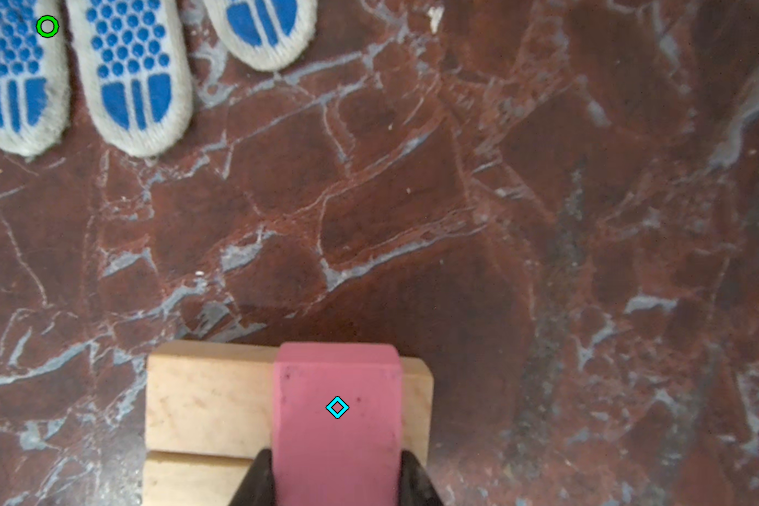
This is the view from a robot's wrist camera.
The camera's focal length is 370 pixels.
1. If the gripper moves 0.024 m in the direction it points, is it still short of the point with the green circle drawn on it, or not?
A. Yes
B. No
A
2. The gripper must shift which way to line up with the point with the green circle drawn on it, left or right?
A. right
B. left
B
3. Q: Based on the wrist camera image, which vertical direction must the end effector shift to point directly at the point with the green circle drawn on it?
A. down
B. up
B
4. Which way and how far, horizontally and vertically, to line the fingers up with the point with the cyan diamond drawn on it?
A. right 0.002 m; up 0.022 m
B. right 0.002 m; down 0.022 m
A
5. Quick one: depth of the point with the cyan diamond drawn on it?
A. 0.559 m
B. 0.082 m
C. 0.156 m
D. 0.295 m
B
